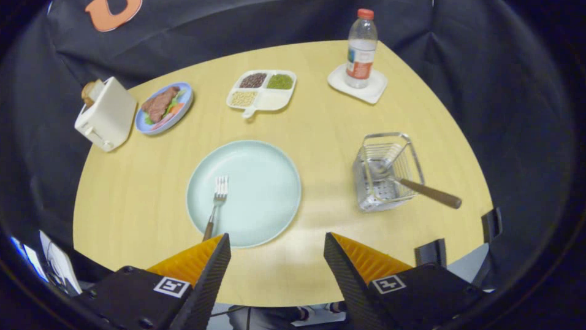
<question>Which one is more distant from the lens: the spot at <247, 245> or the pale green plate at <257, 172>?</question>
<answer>the pale green plate at <257, 172></answer>
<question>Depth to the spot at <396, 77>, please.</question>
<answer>~46.4 cm</answer>
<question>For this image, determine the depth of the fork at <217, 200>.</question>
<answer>~32.4 cm</answer>
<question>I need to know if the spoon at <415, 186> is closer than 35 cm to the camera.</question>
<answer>yes</answer>
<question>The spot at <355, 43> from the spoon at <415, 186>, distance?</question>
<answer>~34.5 cm</answer>
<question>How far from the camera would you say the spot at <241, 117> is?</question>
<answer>~42.9 cm</answer>
